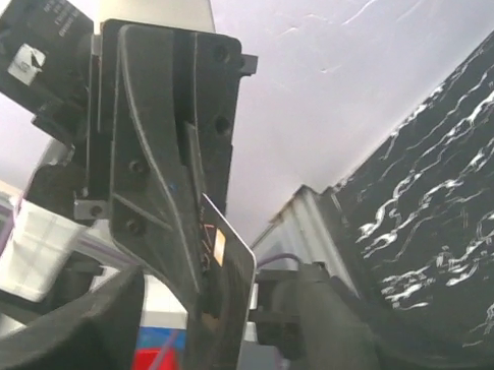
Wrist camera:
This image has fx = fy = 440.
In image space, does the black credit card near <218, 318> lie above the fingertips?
no
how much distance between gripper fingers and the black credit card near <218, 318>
2 cm
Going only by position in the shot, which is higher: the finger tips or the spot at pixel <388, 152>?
the spot at pixel <388, 152>
